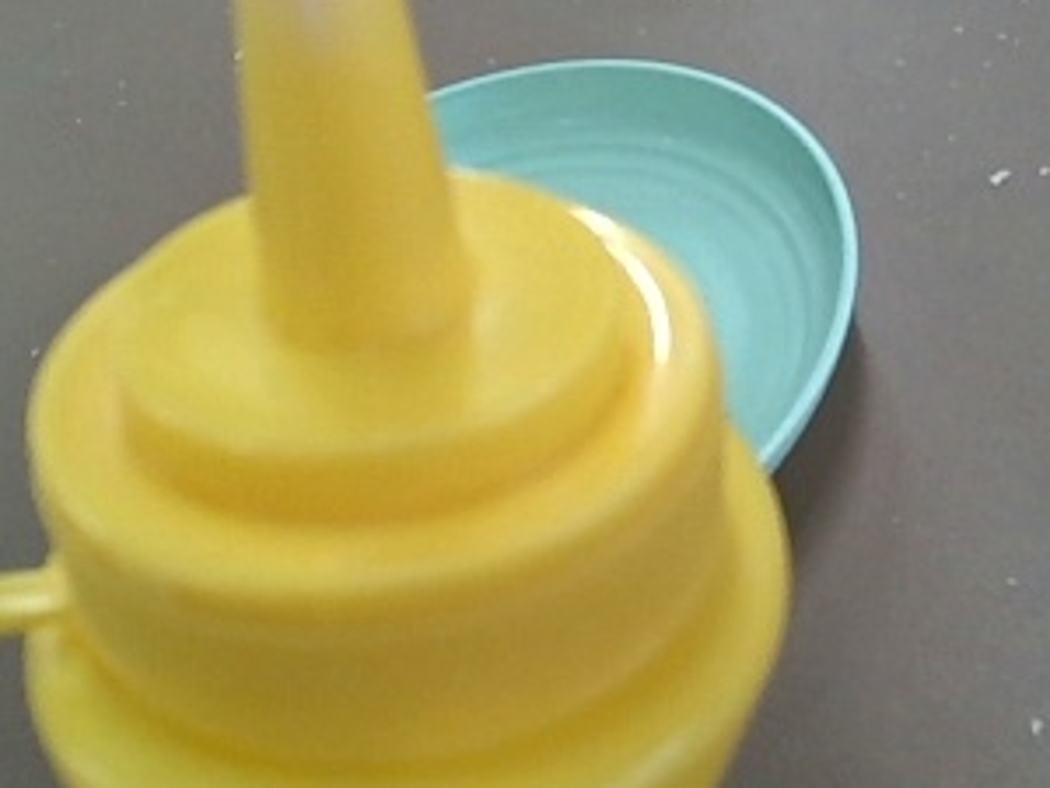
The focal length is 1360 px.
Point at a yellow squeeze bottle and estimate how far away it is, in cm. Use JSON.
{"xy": [414, 523], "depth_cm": 6.8}
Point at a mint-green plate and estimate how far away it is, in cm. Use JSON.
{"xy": [670, 148], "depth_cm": 38.0}
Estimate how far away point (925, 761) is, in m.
0.26
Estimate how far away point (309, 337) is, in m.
0.07
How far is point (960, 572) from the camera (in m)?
0.28
